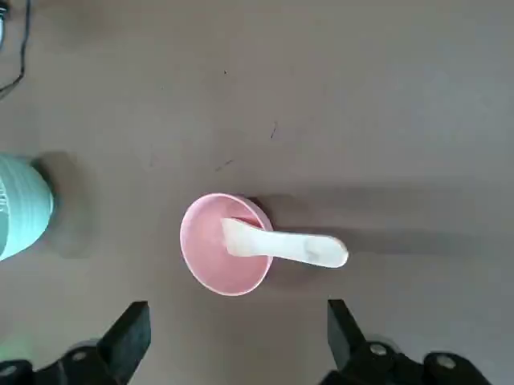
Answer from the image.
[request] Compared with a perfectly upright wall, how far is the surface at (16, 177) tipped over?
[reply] 19°
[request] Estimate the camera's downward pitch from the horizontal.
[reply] 62°
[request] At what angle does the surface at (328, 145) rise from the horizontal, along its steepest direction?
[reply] 0°
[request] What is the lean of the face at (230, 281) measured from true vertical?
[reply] 31°
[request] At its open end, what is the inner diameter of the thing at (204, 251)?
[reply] 10.9 cm
